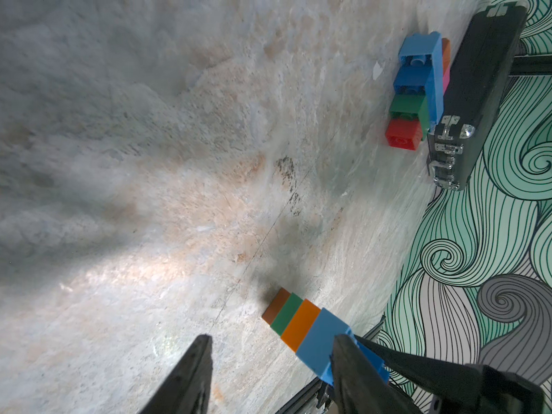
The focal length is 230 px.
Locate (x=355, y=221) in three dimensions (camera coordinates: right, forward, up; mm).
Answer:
(103, 302, -18)

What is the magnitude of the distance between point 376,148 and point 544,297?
25.97 inches

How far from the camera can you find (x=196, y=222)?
12.9 cm

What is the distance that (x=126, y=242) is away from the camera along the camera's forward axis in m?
0.10

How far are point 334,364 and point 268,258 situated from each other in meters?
0.10

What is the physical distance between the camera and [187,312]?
14.4 cm

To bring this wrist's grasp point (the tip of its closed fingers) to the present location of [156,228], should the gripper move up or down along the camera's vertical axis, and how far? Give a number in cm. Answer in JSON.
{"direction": "up", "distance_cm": 4.2}

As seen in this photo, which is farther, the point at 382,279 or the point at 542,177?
the point at 542,177

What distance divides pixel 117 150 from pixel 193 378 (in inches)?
3.28

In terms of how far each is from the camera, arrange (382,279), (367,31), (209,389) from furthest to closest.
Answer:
(382,279) → (367,31) → (209,389)

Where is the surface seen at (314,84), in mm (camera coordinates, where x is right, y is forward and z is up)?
(27, 165, 81)

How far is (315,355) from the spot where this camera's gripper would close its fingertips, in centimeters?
9.1

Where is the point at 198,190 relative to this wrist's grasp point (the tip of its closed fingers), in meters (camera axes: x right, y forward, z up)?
(-0.040, 0.030, 0.060)

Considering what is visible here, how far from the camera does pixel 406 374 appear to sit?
161mm

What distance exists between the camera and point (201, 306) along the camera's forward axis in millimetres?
151

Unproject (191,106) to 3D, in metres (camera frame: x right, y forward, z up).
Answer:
(-0.039, 0.108, 0.044)

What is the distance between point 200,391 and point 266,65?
14.5cm

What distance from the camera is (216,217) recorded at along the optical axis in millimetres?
138

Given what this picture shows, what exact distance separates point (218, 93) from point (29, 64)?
66 mm

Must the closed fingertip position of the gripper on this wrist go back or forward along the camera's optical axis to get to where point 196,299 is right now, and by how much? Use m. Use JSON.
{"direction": "forward", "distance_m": 0.052}

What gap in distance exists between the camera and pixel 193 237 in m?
0.13

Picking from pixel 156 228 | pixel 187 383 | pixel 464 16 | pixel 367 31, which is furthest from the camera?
pixel 464 16

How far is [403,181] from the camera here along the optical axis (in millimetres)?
410

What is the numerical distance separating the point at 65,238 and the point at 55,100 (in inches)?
1.84

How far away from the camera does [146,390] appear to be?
5.47 inches

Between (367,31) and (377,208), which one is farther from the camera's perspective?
(377,208)

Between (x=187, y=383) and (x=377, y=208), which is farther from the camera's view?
(x=377, y=208)
